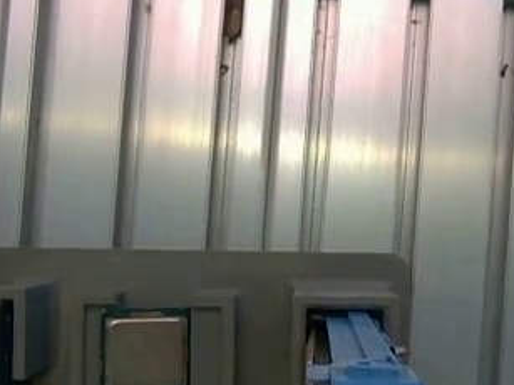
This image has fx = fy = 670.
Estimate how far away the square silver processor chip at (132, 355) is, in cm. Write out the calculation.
Real span ≈ 3.2 cm
Edge pixels: (104, 355), (186, 355)
Span in pixels = 186 - 104 = 82 px
Distance = focal length × real span / span in pixels = 670 × 3.2 / 82 = 26.1 cm
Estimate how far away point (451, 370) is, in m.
0.282
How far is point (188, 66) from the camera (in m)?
0.285
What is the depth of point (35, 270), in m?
0.273
